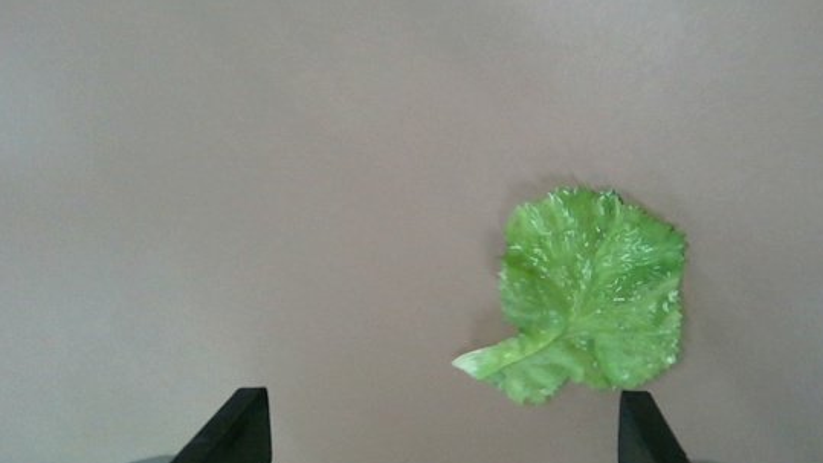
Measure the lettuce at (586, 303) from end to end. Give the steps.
True span ≈ 13.4 cm
Endpoints: (552, 394), (625, 203)
Apparent span = sqrt((625 - 552)^2 + (394 - 203)^2) = 204 px
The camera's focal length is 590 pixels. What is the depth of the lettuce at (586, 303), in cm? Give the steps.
Distance = focal length * true span / apparent span = 590 * 13.4 / 204 = 38.8 cm
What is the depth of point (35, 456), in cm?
57.9
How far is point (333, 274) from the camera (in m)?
0.44
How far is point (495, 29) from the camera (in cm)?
37.5
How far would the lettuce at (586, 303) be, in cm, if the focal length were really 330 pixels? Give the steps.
Distance = focal length * true span / apparent span = 330 * 13.4 / 204 = 21.7 cm
